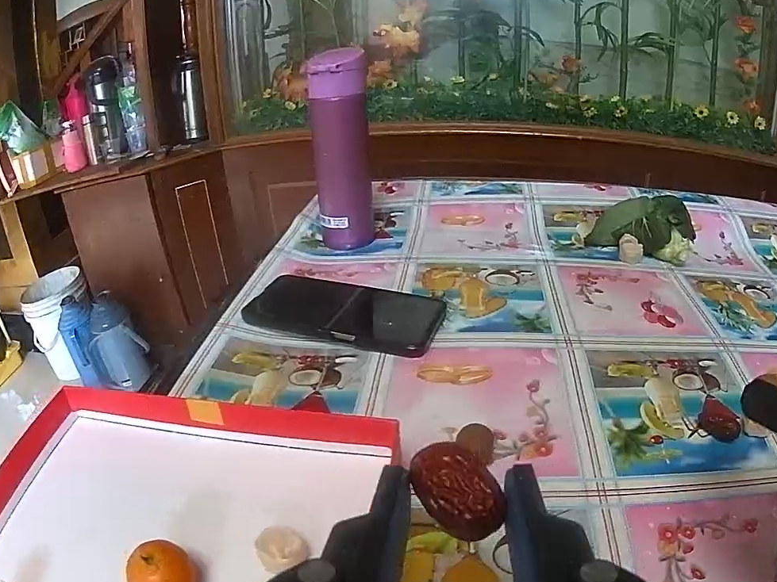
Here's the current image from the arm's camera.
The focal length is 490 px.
The side of the image the wrinkled red date must move toward to reach the purple flask is the left.
The vertical direction in the picture that takes the purple flask to the black phone is down.
If the robot picked up the red box near (240, 416), it would carry it to the wrinkled red date by moving it to the right in the frame.
Pushing the wrinkled red date to the black phone moves it, in depth from the camera, farther
the wrinkled red date is the destination; in depth from the camera, the purple flask goes closer
Shifting the black phone near (344, 315) onto where the red box near (240, 416) is means going, along the camera's axes, 3.5cm to the left, 6.9cm down and 12.7cm back.
